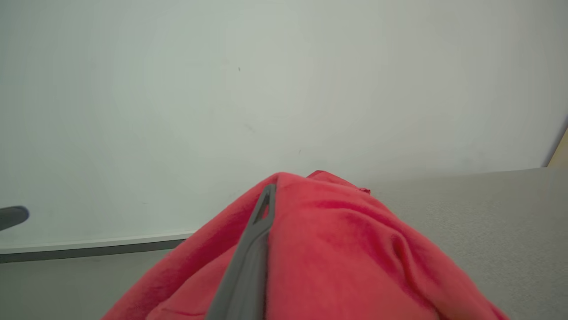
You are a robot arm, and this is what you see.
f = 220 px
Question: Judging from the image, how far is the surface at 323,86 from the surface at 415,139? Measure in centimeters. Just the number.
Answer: 39.1

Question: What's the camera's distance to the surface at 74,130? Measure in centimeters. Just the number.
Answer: 56.2

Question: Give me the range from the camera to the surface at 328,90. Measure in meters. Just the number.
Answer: 0.632

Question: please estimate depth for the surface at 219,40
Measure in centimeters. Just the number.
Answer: 53.5

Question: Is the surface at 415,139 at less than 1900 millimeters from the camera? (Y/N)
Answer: Y

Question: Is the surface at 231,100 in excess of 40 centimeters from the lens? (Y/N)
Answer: Y

